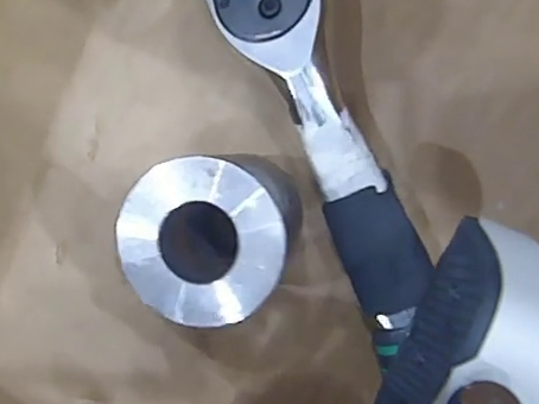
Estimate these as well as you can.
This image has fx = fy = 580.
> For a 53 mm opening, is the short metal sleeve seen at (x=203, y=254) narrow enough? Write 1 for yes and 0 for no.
1
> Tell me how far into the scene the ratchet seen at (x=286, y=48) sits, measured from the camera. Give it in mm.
140 mm
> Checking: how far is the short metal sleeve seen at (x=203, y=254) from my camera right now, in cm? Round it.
14 cm
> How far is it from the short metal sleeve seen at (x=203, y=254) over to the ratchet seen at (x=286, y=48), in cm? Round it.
5 cm
